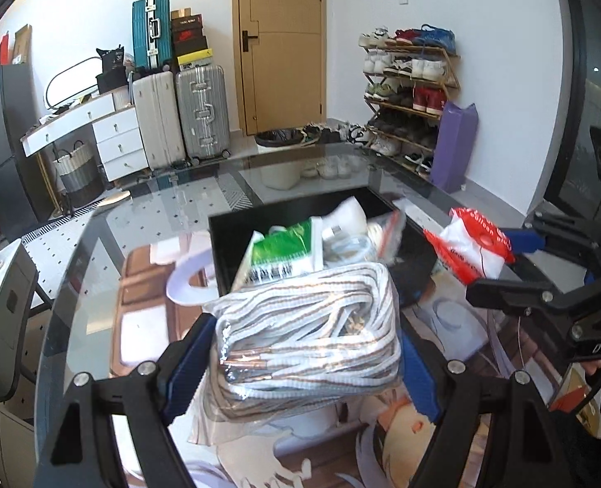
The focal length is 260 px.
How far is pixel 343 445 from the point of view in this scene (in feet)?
0.445

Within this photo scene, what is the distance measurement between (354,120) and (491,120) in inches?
53.60

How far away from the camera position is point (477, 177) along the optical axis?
4.256 ft

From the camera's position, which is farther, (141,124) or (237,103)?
(237,103)

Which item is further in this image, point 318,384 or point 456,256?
point 456,256

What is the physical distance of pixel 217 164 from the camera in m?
0.549

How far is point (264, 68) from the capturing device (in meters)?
1.929

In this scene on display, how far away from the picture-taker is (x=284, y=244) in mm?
203

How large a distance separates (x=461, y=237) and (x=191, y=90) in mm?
1836

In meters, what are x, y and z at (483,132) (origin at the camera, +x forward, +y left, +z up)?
(1.130, -1.103, 0.683)

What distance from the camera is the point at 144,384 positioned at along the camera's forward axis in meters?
0.059

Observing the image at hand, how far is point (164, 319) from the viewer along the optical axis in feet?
0.720

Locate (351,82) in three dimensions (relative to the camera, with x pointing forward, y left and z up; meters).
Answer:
(1.997, -0.469, 1.514)

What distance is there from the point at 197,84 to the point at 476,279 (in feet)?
6.092

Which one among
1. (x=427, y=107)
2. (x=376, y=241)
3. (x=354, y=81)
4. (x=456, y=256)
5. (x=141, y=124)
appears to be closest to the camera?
(x=456, y=256)

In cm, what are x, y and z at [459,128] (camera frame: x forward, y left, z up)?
(108.0, -86.5, 63.2)

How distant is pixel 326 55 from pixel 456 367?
2813mm

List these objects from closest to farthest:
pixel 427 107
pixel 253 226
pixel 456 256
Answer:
pixel 456 256
pixel 253 226
pixel 427 107

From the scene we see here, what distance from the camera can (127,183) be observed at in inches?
61.67

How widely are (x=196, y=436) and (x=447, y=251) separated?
0.212 meters

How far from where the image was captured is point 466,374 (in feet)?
0.207

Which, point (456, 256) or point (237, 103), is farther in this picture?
point (237, 103)

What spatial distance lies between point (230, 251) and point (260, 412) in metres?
0.189
